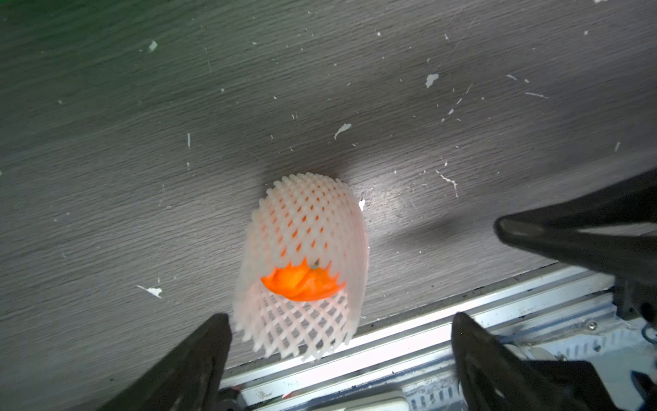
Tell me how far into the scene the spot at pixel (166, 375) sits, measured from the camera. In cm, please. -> 6.4
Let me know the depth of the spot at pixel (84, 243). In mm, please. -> 178
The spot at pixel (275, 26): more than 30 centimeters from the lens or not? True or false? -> False.
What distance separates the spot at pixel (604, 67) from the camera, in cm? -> 18.1
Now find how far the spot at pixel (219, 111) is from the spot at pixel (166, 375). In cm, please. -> 14.7
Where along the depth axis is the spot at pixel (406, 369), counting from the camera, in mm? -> 246
